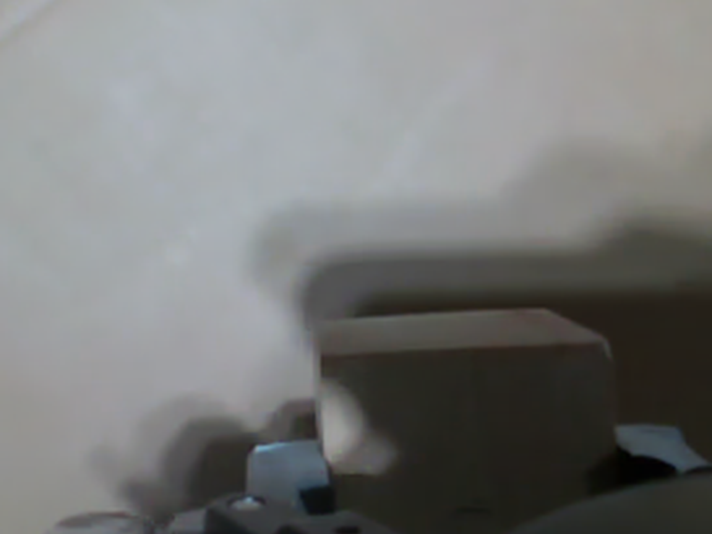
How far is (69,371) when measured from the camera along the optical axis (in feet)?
1.020

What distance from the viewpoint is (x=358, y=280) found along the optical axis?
31.7 centimetres

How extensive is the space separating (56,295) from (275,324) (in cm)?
5.9

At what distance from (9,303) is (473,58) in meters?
0.140

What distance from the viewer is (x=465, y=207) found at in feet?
1.046

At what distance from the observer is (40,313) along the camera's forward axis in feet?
1.013

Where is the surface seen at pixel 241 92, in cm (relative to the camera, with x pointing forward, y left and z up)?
(31.0, 3.0, 4.6)

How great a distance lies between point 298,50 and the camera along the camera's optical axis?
1.018 ft

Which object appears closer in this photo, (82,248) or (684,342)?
(82,248)

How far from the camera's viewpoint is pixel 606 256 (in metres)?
0.324

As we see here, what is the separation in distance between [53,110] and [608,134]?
0.486 ft

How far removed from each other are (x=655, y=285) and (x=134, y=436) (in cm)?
14.6

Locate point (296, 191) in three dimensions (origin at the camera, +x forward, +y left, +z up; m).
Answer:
(0.313, 0.016, 0.020)

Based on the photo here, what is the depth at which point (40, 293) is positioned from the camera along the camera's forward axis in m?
0.308

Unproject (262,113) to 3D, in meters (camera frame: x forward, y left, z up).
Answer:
(0.311, 0.025, 0.041)

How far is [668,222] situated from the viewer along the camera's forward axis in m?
0.325

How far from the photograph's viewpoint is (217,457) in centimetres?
31.7

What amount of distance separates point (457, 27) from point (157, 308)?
11.0 cm

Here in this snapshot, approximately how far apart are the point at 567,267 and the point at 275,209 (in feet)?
0.262
